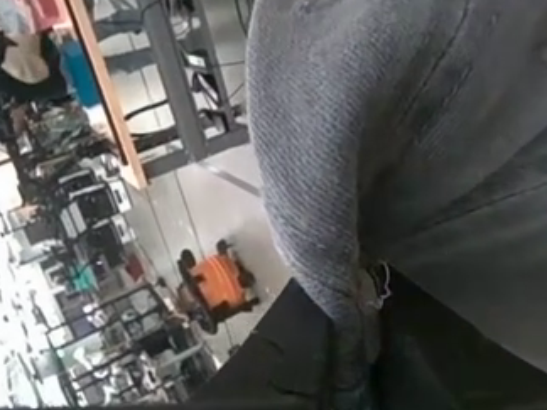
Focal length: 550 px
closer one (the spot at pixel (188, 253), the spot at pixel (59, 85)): the spot at pixel (59, 85)
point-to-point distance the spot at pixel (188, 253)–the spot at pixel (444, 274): 4.72m
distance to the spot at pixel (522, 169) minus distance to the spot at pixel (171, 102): -2.45m
